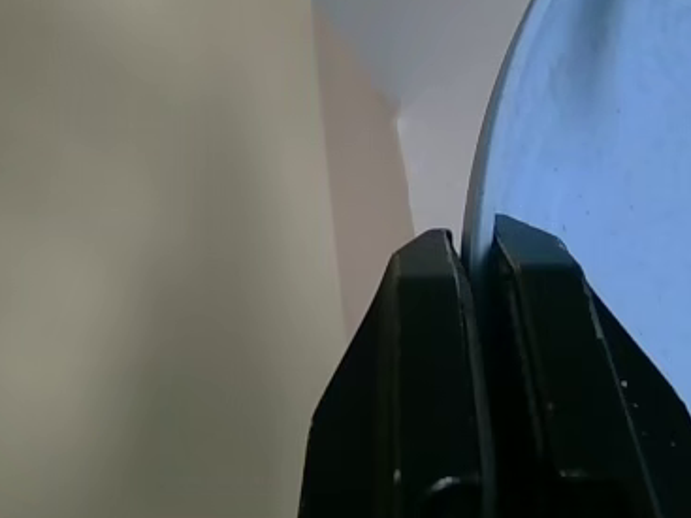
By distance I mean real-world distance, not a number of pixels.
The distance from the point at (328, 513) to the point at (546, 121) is 0.074 m.
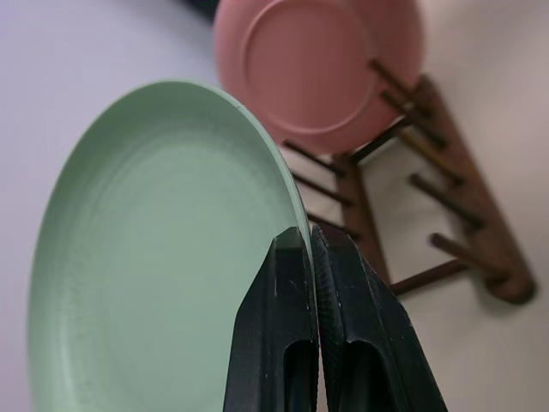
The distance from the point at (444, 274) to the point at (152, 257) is 0.196 m.
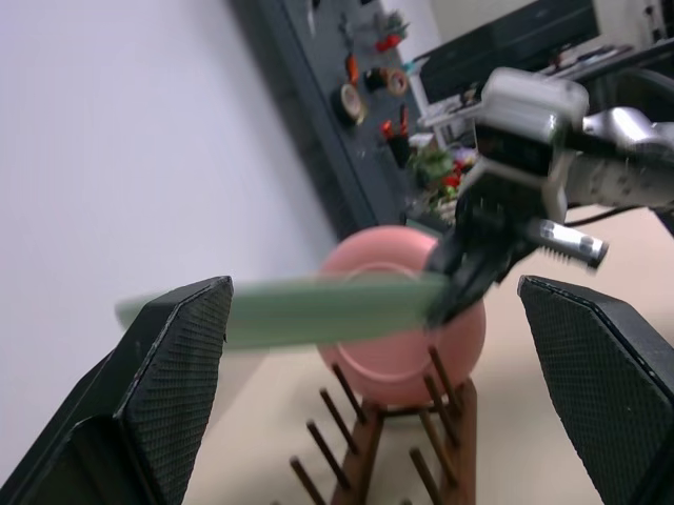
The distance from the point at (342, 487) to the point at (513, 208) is 0.273 m.
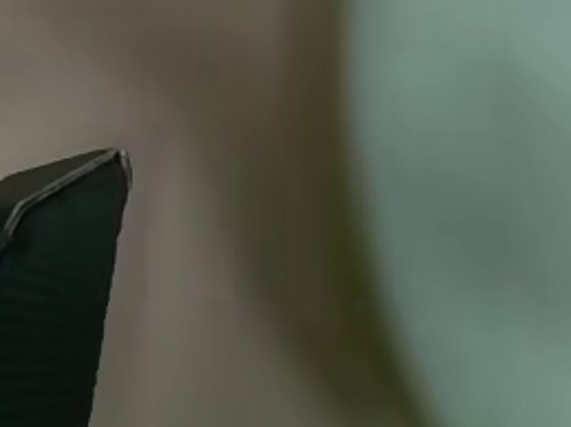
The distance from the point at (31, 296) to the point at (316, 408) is 0.052 m.
